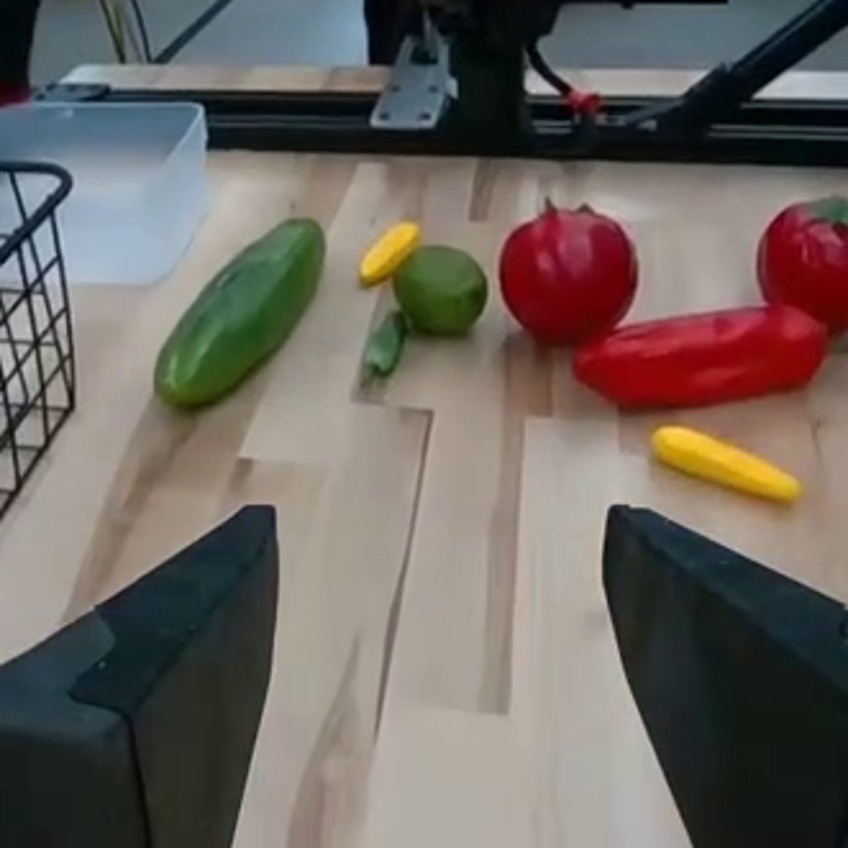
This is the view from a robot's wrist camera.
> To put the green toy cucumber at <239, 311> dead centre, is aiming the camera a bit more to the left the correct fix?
Yes.
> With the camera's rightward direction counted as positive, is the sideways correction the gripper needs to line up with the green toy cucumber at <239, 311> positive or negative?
Negative.
